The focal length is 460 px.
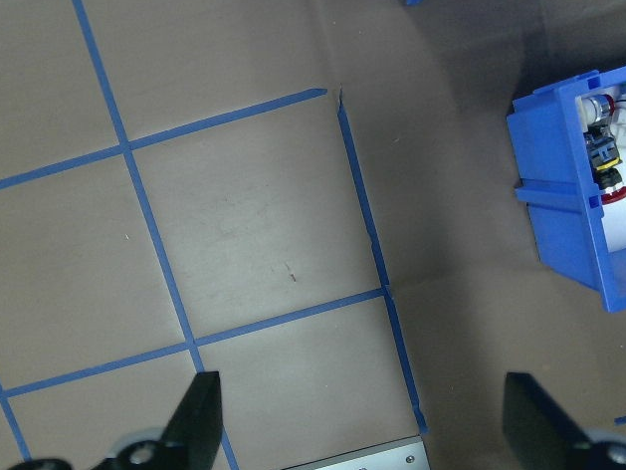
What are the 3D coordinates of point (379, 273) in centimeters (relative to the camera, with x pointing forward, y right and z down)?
(53.7, 7.8, 4.5)

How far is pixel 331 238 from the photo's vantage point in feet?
1.740

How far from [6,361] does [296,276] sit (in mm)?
361

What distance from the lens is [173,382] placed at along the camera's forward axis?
1.825ft

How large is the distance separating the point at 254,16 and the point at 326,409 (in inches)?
18.11

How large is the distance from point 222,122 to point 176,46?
93 mm

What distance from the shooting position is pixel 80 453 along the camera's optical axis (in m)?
0.569

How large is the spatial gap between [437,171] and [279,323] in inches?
9.98

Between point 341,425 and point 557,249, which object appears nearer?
point 557,249

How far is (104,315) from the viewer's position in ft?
1.778

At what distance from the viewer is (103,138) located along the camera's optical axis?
0.510 metres

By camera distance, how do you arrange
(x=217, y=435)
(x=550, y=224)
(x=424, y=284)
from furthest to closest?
1. (x=424, y=284)
2. (x=550, y=224)
3. (x=217, y=435)

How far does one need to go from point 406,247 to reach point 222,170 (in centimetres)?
22.8

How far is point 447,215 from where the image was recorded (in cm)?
52.7

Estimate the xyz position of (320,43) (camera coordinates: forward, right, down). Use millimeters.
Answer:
(497, 9, -207)

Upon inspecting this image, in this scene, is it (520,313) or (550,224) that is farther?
(520,313)

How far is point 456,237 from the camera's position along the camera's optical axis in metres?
0.531

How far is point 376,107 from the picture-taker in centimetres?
50.8

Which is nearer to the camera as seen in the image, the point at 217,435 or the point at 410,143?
the point at 217,435

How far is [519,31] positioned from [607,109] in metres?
0.124

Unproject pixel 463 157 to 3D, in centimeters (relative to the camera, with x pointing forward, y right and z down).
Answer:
(51.7, 16.9, -8.7)

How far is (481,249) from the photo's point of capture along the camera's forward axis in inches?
21.02

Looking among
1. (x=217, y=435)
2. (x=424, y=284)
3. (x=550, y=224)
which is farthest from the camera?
(x=424, y=284)
